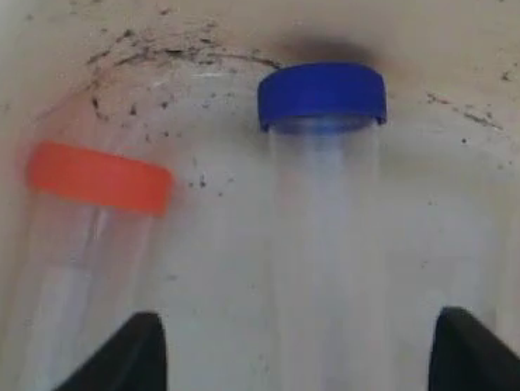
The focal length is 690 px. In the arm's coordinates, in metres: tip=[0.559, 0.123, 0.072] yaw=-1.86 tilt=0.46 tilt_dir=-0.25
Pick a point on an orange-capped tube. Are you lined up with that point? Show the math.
Orange-capped tube: at (86, 234)
Going straight down, the gripper lands at: (299, 319)
Gap right in the picture ≈ -0.058 m
Gap up in the picture ≈ 0.021 m
Picture right, in the arm's axes = (cos(yaw), sin(yaw)) = (cos(-1.86), sin(-1.86)) = (-0.285, -0.958)
Picture up, in the arm's axes = (-sin(yaw), cos(yaw)) = (0.958, -0.285)
Move = gap right × picture right + gap up × picture up = -0.058 × (-0.285, -0.958) + 0.021 × (0.958, -0.285) = (0.037, 0.050) m
Target = tip + move = (0.559, 0.123) + (0.037, 0.050) = (0.596, 0.173) m
Distance to move = √(0.037² + 0.050²) = 0.062 m
Lined up (within 0.02 m)? 0.062 ≥ 0.02, so no
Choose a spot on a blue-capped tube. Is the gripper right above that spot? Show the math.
Blue-capped tube: at (325, 234)
Going straight down, the gripper lands at: (299, 319)
Gap right in the picture ≈ 0.007 m
Gap up in the picture ≈ 0.022 m
Picture right, in the arm's axes = (cos(yaw), sin(yaw)) = (cos(-1.86), sin(-1.86)) = (-0.285, -0.958)
Picture up, in the arm's axes = (-sin(yaw), cos(yaw)) = (0.958, -0.285)
Move = gap right × picture right + gap up × picture up = 0.007 × (-0.285, -0.958) + 0.022 × (0.958, -0.285) = (0.019, -0.013) m
Target = tip + move = (0.559, 0.123) + (0.019, -0.013) = (0.578, 0.110) m
Distance to move = √(0.019² + (-0.013)²) = 0.023 m
Lined up (within 0.02 m)? 0.023 ≥ 0.02, so no
